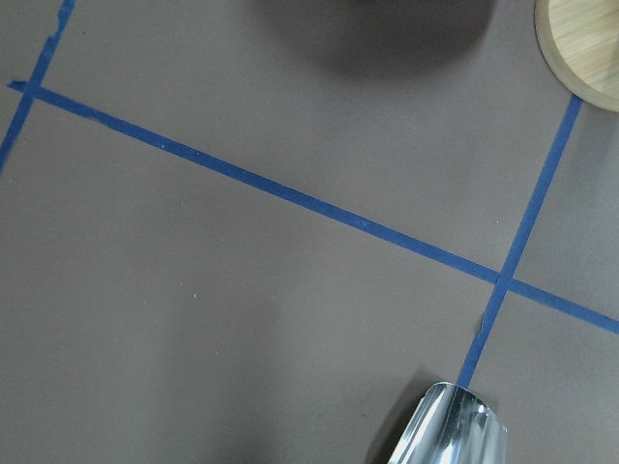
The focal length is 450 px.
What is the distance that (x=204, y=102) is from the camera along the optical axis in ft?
1.152

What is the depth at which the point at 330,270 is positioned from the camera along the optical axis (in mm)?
350

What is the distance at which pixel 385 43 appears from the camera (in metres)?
0.354

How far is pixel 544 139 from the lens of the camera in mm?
355

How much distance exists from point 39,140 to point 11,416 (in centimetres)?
21.5

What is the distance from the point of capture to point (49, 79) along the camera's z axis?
350 mm

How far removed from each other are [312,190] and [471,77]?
0.508 ft

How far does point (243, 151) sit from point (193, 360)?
16.7cm

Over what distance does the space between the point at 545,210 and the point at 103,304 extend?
0.355 metres

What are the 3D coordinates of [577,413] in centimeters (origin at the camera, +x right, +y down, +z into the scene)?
(21.1, 14.4, 35.1)

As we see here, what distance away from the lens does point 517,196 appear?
353 mm

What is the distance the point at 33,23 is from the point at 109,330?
0.815 feet

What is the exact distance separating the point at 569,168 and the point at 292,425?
0.977 ft

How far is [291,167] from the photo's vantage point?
351mm

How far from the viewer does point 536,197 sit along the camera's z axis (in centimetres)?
35.4

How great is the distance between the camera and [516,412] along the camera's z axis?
351 millimetres

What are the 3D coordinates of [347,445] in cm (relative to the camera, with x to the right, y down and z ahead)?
(2.9, 16.7, 34.8)

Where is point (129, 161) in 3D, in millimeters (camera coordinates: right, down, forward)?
(-142, -54, 349)
